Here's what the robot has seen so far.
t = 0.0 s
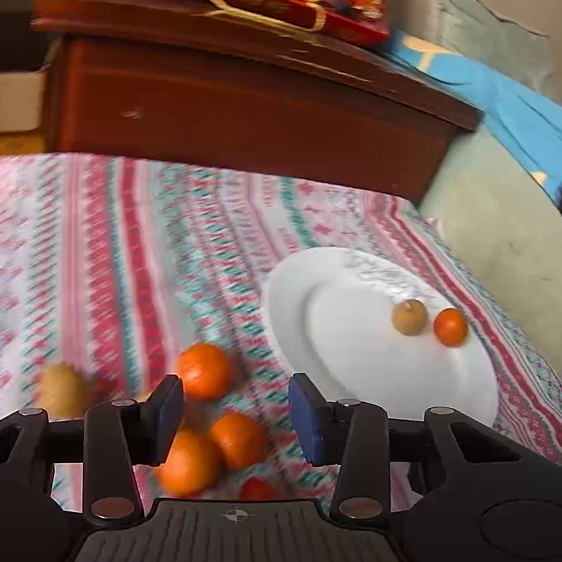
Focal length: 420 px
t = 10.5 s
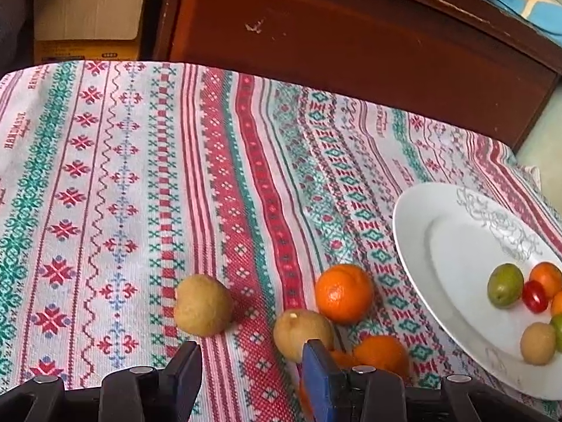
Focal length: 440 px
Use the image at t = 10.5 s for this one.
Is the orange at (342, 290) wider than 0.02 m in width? Yes
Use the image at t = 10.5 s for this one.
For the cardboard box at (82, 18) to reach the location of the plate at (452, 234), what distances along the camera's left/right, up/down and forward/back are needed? 0.340 m to the right, 0.237 m down and 0.082 m back
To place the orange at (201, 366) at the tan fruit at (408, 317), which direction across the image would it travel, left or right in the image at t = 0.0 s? Right
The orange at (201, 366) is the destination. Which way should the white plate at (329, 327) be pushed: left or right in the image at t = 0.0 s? Left
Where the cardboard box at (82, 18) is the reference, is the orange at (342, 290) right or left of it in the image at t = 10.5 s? Right
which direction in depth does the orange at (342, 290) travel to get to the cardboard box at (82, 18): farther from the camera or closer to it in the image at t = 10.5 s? Farther
